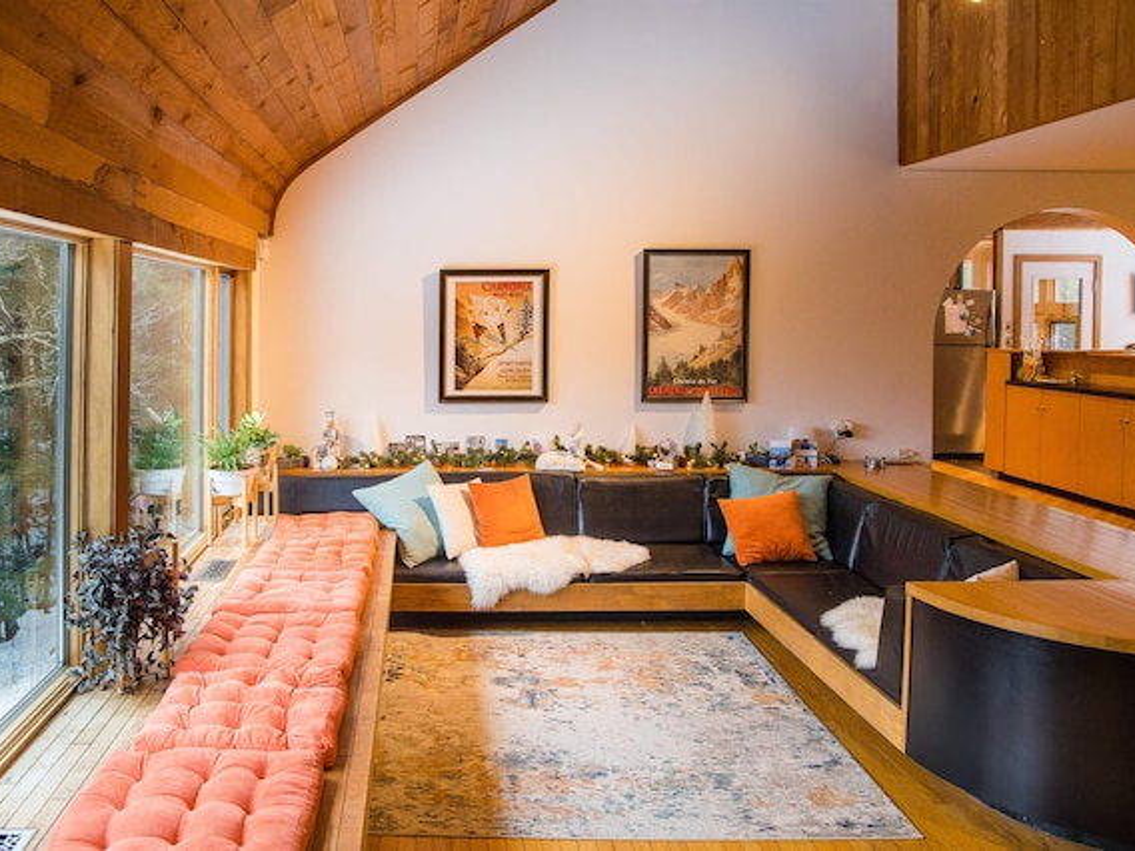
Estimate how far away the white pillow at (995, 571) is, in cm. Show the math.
Edge pixels: (965, 580), (1019, 574)
Real span ≈ 19.7 cm
Span in the image = sqrt((1019 - 965)^2 + (580 - 574)^2) = 54 px
Focal length ≈ 1130 px
Depth = focal length * real span / span in the image = 1130 * 19.7 / 54 = 412.2 cm
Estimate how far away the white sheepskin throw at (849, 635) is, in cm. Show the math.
Edge pixels: (862, 595), (862, 670)
Real span ≈ 30.6 cm
Span in the image = 670 - 595 = 75 px
Depth = focal length * real span / span in the image = 1130 * 30.6 / 75 = 461.0 cm
